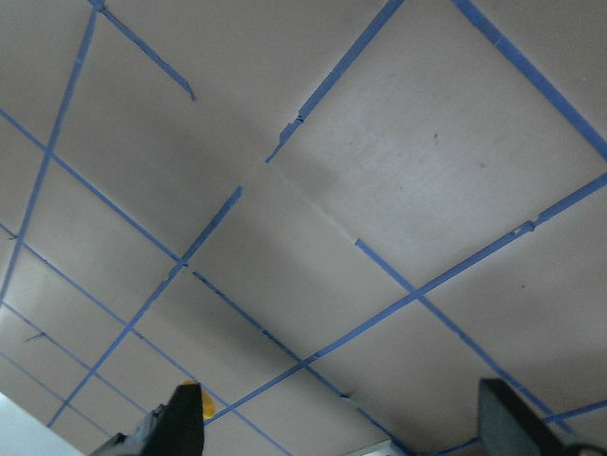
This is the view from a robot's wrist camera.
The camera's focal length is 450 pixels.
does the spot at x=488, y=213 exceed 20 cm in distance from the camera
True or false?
true
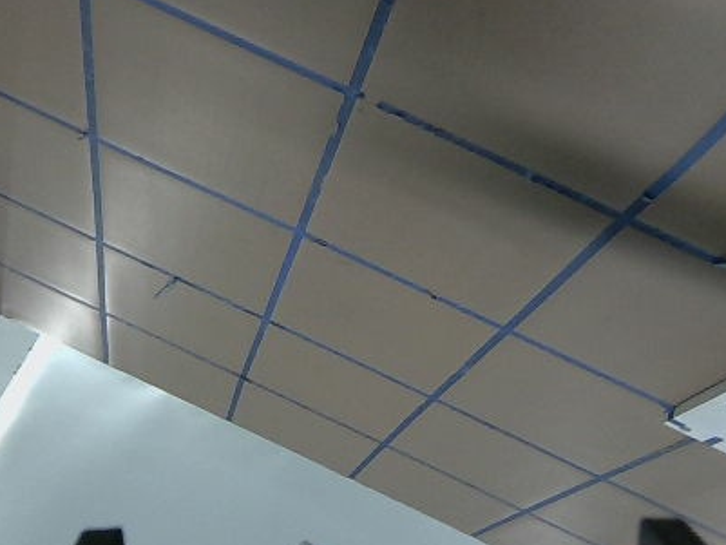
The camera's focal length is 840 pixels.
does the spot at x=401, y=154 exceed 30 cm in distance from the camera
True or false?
true
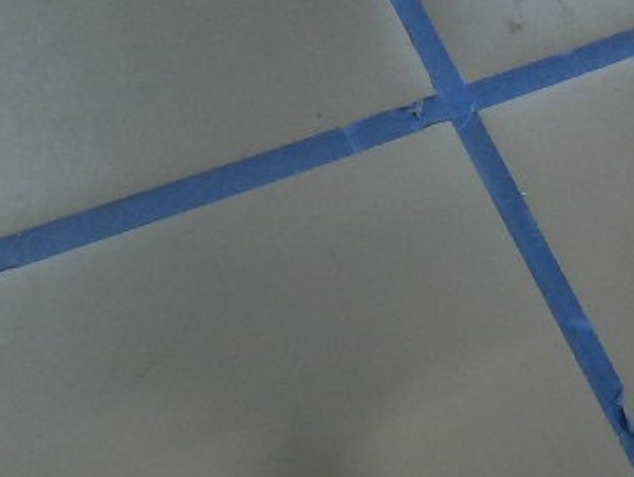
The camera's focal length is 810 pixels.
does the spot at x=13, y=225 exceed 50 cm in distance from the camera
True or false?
false
